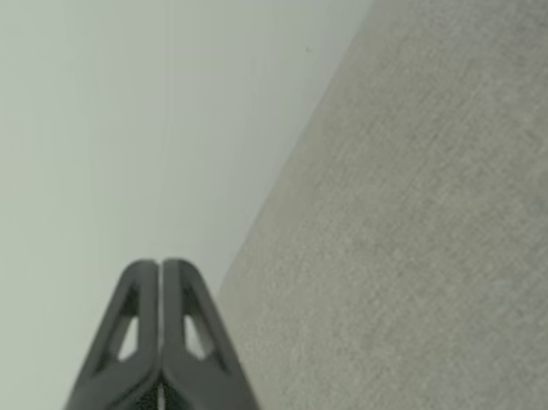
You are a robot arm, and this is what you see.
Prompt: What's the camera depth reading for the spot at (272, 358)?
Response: 35.3 cm

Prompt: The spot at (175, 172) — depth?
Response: 63.9 cm

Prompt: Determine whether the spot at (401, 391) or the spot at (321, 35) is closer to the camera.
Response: the spot at (401, 391)

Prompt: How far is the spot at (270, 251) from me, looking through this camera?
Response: 40.4 cm

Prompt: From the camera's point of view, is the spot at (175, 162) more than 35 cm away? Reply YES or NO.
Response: YES

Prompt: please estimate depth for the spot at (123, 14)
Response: 57.5 cm

